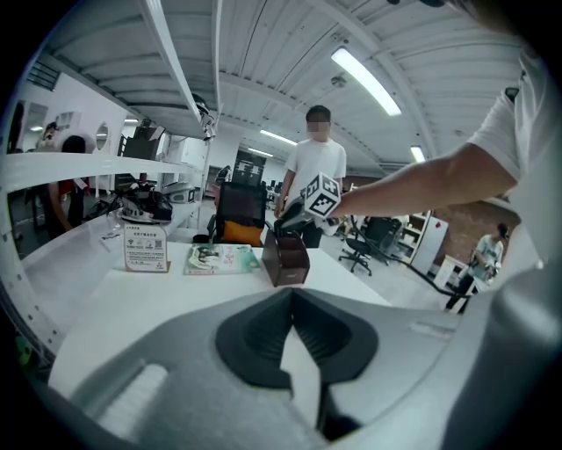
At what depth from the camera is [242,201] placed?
4.252ft

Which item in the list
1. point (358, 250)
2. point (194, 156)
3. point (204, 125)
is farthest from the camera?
point (194, 156)

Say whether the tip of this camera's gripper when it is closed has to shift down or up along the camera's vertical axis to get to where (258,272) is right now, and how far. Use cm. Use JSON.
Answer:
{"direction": "down", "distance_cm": 10.4}

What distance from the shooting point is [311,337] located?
77mm

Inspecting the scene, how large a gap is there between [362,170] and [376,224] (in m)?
3.301

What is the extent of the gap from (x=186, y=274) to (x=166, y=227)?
65.9cm

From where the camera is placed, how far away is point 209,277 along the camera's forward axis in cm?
30.8

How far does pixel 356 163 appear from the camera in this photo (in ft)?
14.708

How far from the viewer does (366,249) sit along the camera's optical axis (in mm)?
2038

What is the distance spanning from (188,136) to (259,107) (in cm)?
232.9

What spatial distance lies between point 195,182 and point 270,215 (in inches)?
124.91

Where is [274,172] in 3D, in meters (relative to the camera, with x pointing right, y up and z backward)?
(-0.501, 1.923, -4.976)

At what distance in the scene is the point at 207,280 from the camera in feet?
0.963

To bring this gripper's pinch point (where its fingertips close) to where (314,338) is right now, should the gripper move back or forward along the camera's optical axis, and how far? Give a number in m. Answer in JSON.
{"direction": "back", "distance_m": 0.037}

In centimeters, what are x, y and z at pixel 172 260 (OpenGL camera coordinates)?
(-33.5, -11.3, -30.8)

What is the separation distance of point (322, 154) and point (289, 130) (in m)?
3.575

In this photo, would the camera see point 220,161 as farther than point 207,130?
Yes

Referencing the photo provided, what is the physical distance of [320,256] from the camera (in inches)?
24.36

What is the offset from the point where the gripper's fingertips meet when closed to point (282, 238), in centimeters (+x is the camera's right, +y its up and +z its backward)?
(-2.4, 0.0, -30.9)

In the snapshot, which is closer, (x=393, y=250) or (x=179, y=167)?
(x=179, y=167)

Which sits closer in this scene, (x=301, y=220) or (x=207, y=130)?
(x=301, y=220)

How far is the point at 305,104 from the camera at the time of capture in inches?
86.99

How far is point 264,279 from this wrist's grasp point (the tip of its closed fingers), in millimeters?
292

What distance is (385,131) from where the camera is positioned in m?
2.120

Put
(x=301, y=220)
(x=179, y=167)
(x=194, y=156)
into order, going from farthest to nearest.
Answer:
(x=194, y=156) > (x=179, y=167) > (x=301, y=220)

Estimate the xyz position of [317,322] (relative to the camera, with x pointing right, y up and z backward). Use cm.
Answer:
(1.9, -6.5, -7.2)

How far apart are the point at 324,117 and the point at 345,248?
2.896 metres
